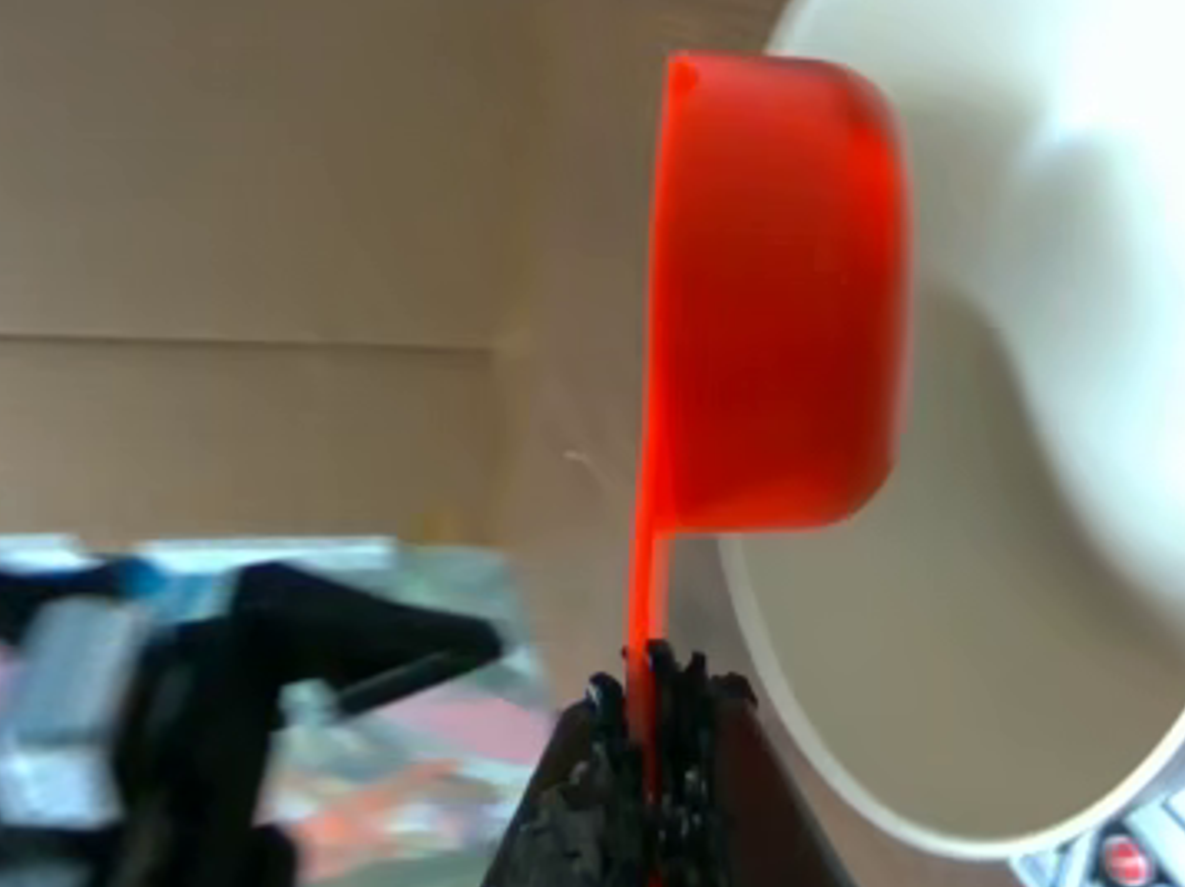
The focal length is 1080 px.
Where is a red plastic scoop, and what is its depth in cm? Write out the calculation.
Pixel: (779, 213)
Edges: (646, 419), (891, 434)
Size in the image = sqrt((891 - 646)^2 + (434 - 419)^2) = 245 px
Physical size: about 2.4 cm
Depth = focal length * physical size / size in the image = 1080 * 2.4 / 245 = 10.6 cm
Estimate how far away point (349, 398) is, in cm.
101.5
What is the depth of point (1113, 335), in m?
0.22
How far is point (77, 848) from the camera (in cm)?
29.7
